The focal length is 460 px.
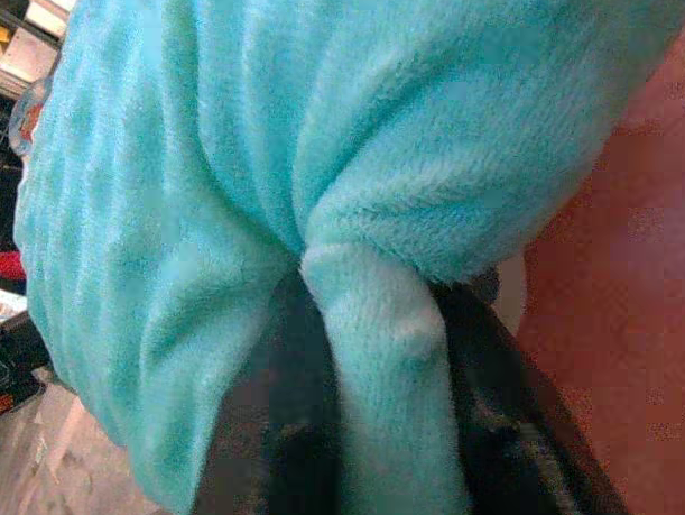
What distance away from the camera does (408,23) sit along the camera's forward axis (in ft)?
0.20

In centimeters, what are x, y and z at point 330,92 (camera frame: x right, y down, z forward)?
(-0.2, -2.5, 6.9)

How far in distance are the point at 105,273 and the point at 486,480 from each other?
9.2 cm

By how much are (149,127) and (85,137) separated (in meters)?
0.04

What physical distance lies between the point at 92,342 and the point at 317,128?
8.8 centimetres

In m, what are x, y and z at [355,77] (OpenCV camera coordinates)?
(0.002, -0.026, 0.065)

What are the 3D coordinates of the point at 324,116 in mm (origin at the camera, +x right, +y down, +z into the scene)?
(-3, -22, 71)

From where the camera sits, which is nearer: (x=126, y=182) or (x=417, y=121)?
(x=417, y=121)

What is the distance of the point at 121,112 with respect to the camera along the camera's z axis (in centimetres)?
10.8

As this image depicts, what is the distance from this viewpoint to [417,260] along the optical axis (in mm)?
66

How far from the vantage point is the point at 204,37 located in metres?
0.09

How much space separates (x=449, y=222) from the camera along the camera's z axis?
6.4cm

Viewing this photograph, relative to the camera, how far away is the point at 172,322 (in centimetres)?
9.6

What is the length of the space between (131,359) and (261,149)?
0.06 m

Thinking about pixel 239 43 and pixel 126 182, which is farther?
pixel 126 182

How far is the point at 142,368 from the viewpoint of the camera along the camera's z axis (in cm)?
10.2

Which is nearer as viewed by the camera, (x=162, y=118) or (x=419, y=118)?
(x=419, y=118)

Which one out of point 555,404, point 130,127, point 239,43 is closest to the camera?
point 555,404

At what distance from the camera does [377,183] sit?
65 mm

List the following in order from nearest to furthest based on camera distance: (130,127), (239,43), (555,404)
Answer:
1. (555,404)
2. (239,43)
3. (130,127)

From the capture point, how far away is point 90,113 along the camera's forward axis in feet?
0.41

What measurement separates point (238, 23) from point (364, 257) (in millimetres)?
50

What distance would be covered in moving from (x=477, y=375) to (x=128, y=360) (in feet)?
0.27
